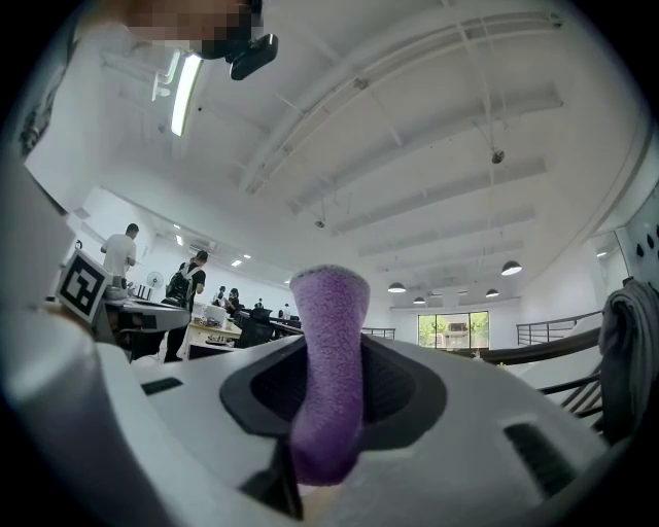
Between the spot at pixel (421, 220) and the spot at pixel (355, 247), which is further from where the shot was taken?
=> Measured from the camera, the farther of the spot at pixel (355, 247) and the spot at pixel (421, 220) is the spot at pixel (355, 247).
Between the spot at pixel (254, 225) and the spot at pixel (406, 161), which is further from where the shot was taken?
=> Measured from the camera, the farther of the spot at pixel (406, 161) and the spot at pixel (254, 225) is the spot at pixel (254, 225).
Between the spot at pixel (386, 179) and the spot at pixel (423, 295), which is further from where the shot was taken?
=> Measured from the camera, the farther of the spot at pixel (423, 295) and the spot at pixel (386, 179) is the spot at pixel (423, 295).
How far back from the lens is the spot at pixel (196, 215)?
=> From the viewpoint of this photo, the spot at pixel (196, 215) is 7.7 feet away.
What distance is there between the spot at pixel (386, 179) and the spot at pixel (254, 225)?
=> The spot at pixel (254, 225) lies at a distance from the spot at pixel (386, 179) of about 9.6 feet.
